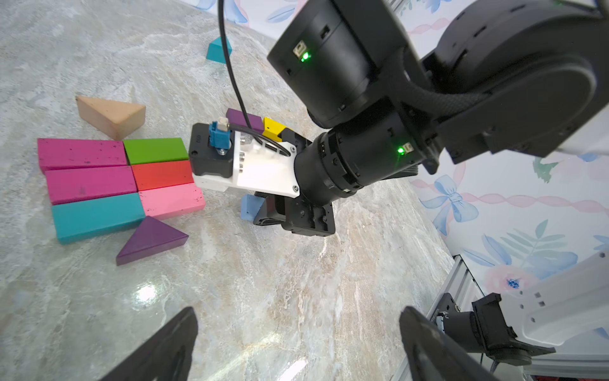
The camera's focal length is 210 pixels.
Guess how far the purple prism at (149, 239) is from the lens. 193 millimeters
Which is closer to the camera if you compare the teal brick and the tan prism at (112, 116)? The teal brick
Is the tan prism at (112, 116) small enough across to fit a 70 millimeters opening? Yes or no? Yes
